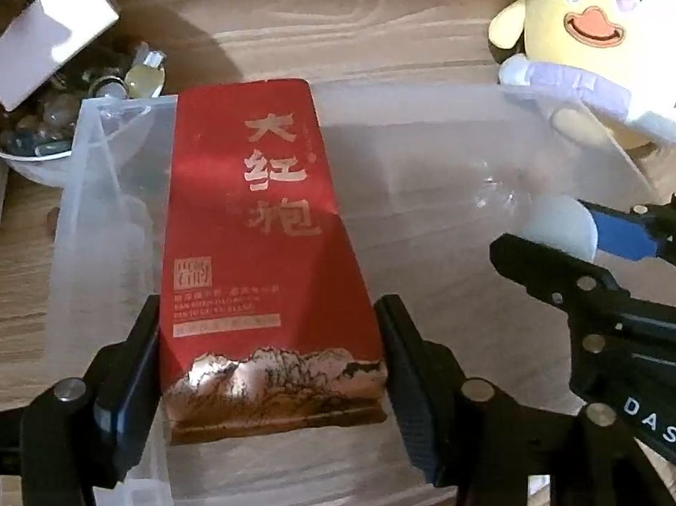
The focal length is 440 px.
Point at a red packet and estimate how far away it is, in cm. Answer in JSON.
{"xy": [270, 333], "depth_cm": 9.7}
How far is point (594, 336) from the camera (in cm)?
9.4
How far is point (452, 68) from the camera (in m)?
0.354
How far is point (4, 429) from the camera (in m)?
0.066
